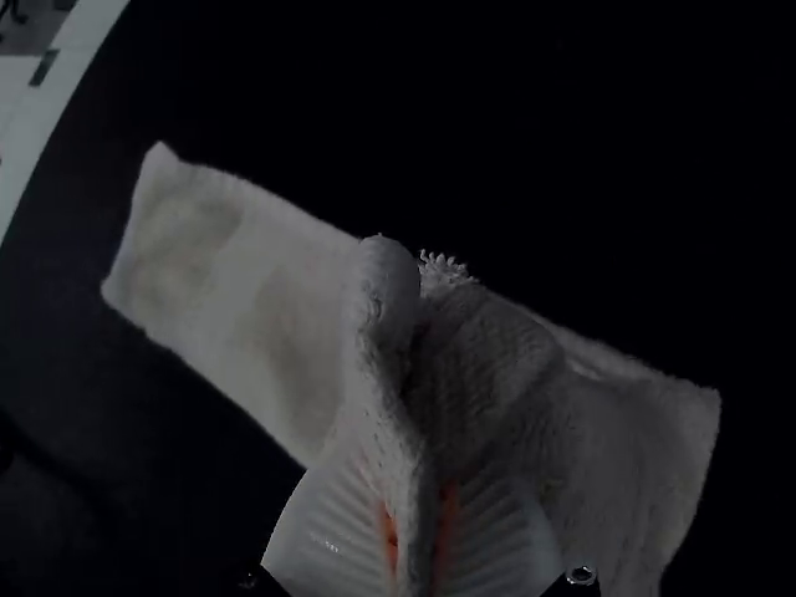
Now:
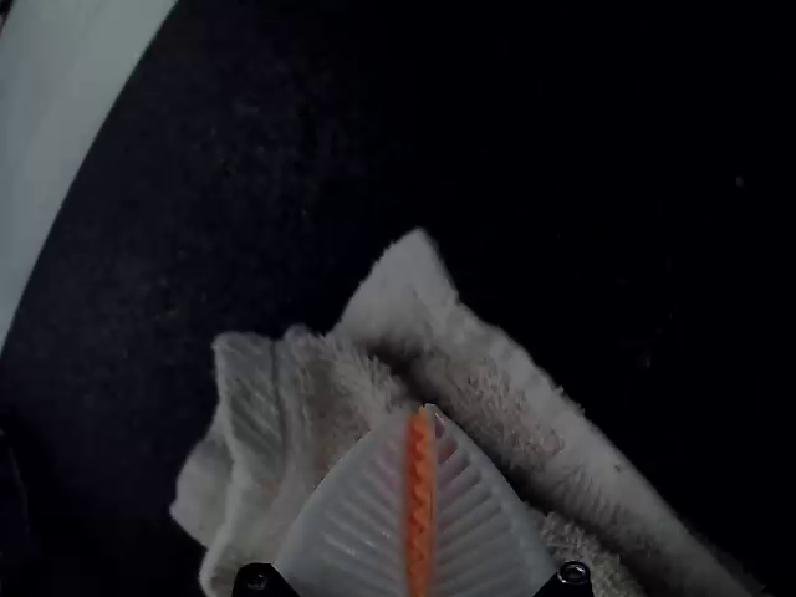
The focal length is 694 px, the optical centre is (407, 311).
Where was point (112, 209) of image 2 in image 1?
[39, 227]
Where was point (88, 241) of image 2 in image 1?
[24, 253]
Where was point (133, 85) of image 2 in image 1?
[45, 151]
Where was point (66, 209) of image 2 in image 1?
[4, 243]
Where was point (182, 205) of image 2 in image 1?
[85, 203]
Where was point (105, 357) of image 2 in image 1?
[42, 312]
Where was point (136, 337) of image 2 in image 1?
[62, 288]
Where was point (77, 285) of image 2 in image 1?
[18, 283]
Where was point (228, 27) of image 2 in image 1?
[104, 99]
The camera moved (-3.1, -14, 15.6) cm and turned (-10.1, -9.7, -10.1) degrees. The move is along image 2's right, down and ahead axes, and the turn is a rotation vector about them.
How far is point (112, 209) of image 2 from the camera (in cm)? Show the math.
Same point in image 1: (39, 227)
Lens distortion: too large to triangulate
Depth ≈ 32.7 cm
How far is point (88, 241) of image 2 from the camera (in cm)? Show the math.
Same point in image 1: (24, 253)
Lens distortion: too large to triangulate
Depth ≈ 33.8 cm
